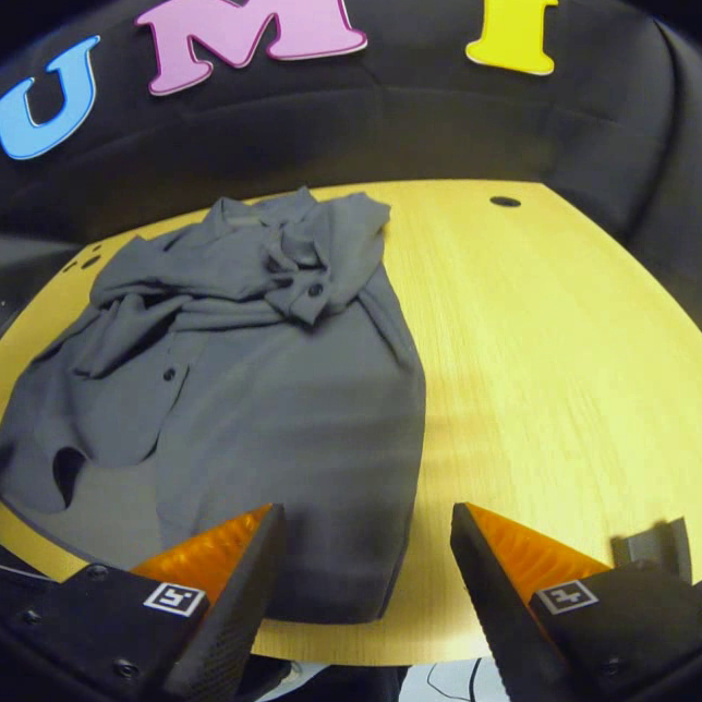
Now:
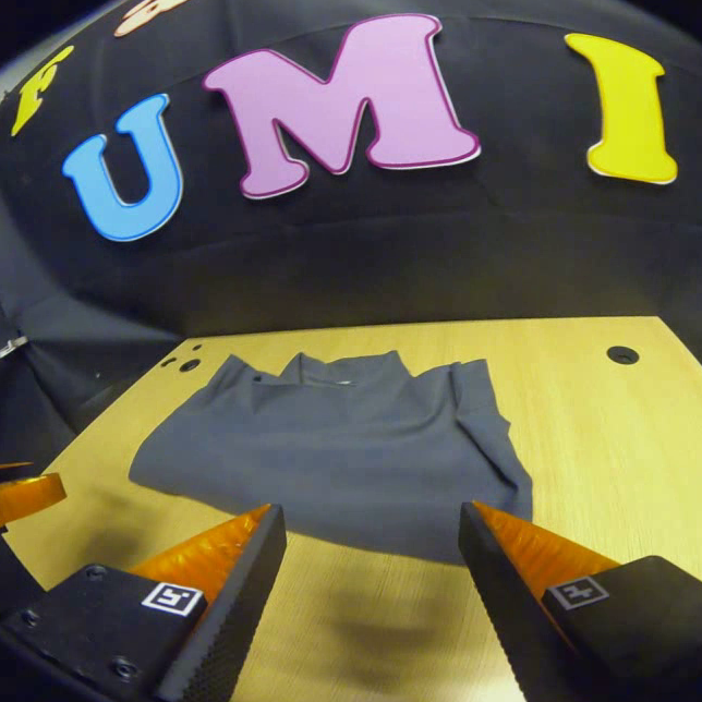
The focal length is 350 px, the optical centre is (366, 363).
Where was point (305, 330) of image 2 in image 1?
[199, 211]
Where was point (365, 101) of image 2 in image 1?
[272, 15]
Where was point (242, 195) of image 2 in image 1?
[148, 94]
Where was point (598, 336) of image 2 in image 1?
[479, 196]
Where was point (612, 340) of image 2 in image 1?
[495, 193]
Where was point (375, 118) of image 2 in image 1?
[278, 25]
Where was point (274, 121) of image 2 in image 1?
[189, 36]
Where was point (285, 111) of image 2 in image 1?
[200, 29]
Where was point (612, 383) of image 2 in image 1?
[492, 226]
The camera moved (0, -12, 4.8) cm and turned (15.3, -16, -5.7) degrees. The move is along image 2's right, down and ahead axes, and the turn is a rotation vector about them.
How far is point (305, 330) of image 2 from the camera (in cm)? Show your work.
Match in image 1: (199, 211)
Lens distortion: too large to triangulate
Depth by eye ~ 69.9 cm
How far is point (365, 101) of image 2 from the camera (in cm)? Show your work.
Match in image 1: (272, 15)
Lens distortion: too large to triangulate
Depth by eye ~ 33.6 cm
